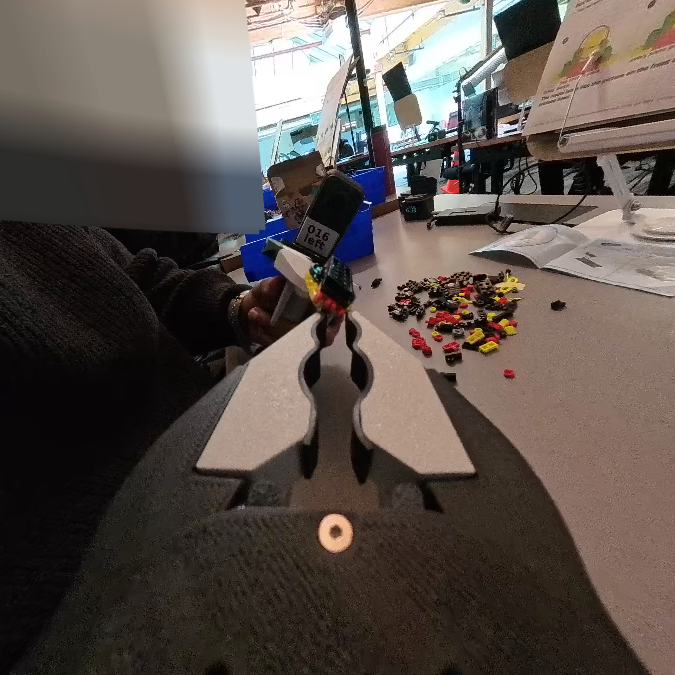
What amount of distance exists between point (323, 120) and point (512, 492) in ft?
5.536

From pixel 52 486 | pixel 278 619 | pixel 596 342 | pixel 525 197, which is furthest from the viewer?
pixel 525 197

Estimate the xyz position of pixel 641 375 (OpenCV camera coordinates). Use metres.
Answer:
(0.239, 0.030, 0.223)

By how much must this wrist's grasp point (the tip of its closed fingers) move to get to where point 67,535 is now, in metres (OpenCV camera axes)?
(-0.142, 0.119, -0.004)

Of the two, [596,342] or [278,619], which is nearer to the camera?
[278,619]

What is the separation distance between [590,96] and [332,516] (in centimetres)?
53.3

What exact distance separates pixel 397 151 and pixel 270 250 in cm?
312.1

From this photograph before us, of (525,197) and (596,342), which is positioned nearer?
(596,342)

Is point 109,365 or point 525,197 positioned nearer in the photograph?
point 109,365

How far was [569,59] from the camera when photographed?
36.3 cm

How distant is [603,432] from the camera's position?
19.5 cm

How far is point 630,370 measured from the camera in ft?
0.753

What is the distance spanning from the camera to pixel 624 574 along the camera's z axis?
0.138 m

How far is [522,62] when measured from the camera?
1535 mm

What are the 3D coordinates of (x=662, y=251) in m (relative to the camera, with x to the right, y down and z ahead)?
(0.395, -0.104, 0.345)

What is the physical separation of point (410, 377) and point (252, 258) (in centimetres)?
54.2

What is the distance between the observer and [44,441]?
0.159 metres

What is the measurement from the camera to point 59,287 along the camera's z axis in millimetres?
196

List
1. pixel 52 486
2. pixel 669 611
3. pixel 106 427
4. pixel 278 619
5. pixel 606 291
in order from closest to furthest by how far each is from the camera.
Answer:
pixel 278 619 < pixel 669 611 < pixel 52 486 < pixel 106 427 < pixel 606 291

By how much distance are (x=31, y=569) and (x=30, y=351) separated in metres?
0.110

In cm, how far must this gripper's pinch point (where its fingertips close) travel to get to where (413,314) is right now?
25.1

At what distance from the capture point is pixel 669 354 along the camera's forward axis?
0.232m

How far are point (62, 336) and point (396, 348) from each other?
214 millimetres

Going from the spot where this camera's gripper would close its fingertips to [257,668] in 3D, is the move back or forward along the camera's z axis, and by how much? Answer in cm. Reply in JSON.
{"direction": "back", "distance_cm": 11.6}

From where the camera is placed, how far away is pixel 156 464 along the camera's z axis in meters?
0.065

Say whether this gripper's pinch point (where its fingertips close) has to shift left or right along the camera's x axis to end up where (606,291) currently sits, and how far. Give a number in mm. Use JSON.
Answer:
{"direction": "right", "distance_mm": 301}

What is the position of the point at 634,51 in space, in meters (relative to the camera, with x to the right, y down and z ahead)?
(0.322, -0.311, 0.308)
